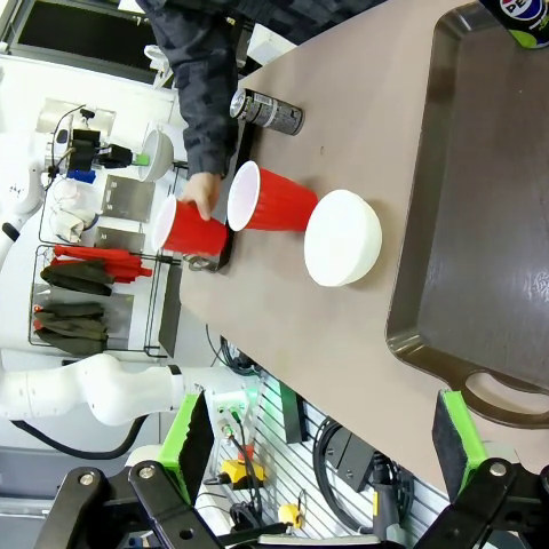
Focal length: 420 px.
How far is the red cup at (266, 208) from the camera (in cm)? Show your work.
Real size ≈ 7.8 cm
Edges: (257, 229), (282, 177)
Size in the image = sqrt((282 - 257)^2 + (229 - 177)^2) = 58 px
Depth = focal length * real size / size in the image = 420 * 7.8 / 58 = 56.5 cm
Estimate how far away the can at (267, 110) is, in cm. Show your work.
Real size ≈ 4.8 cm
Edges: (262, 126), (272, 97)
Size in the image = sqrt((272 - 262)^2 + (126 - 97)^2) = 31 px
Depth = focal length * real size / size in the image = 420 * 4.8 / 31 = 65.0 cm
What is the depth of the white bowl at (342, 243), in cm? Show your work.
Real size ≈ 10.7 cm
Edges: (343, 190), (343, 284)
Size in the image = 284 - 190 = 94 px
Depth = focal length * real size / size in the image = 420 * 10.7 / 94 = 47.8 cm
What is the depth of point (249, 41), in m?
2.46
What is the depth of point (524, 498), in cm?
8.2
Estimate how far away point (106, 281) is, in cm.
373.5
